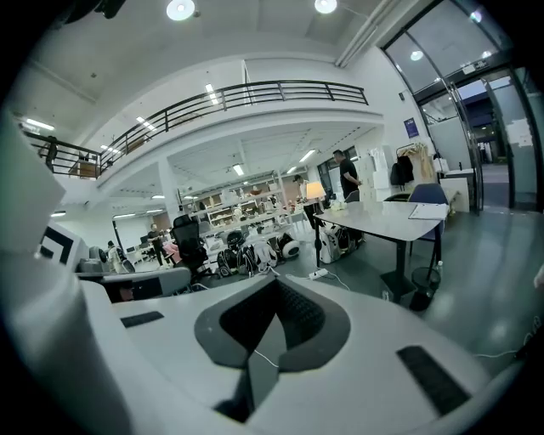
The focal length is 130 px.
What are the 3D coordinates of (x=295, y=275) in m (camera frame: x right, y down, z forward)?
(0.276, 0.796, 1.599)

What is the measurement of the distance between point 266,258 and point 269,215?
0.88 meters

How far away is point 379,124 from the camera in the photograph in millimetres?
2472

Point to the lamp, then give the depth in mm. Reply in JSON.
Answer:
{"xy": [314, 191], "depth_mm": 1315}

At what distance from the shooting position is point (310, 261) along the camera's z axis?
71.88 inches

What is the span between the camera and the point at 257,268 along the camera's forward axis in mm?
1947

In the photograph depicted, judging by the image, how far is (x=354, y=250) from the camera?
1672 mm

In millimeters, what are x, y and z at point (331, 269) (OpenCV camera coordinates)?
(718, 680, 1467)

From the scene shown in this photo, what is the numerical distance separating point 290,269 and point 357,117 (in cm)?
366.7

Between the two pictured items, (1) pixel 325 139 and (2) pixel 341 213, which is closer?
(2) pixel 341 213

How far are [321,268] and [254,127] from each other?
2577mm

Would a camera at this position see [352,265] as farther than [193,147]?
No

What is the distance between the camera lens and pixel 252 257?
1979mm

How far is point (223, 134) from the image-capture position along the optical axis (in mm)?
2019

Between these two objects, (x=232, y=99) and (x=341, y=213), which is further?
(x=232, y=99)

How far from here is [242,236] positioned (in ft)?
7.99

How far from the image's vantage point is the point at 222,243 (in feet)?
9.16

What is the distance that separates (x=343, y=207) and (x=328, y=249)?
0.59m
